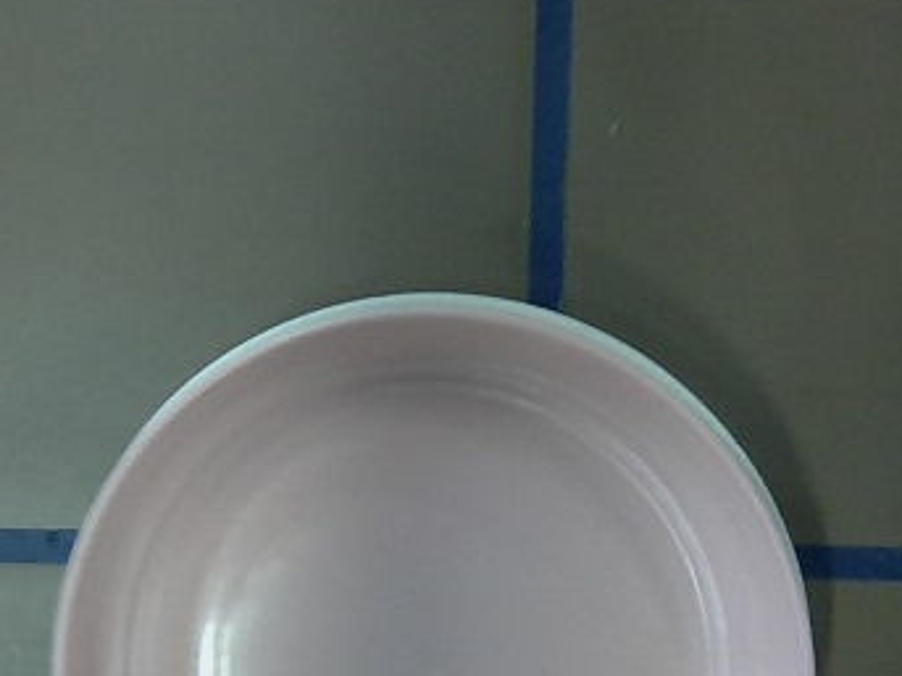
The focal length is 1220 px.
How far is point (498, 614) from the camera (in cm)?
36.6
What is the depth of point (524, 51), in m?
0.35
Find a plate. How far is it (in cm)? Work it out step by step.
Location: (435, 656)
Endpoints: (53, 674), (811, 674)
Size in the image = 811 - 53 = 758 px
True size: about 21.3 cm
Depth = focal length * true size / size in the image = 1220 * 21.3 / 758 = 34.3 cm
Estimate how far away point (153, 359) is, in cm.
36.0
